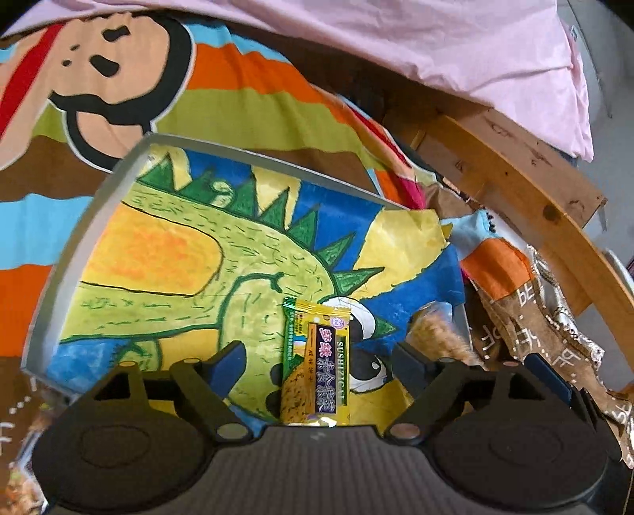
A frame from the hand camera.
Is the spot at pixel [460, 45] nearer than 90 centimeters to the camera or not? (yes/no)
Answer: Yes
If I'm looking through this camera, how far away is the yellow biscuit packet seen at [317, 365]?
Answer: Somewhere near 20.8 centimeters.
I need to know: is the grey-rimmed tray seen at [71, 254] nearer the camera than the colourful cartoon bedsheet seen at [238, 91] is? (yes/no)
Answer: Yes
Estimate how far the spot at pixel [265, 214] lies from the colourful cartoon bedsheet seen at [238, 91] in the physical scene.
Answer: That's roughly 16.4 centimeters.
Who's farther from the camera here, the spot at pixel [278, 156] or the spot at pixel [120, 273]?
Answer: I'd go with the spot at pixel [278, 156].
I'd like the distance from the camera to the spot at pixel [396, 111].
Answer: 57.3 centimeters.
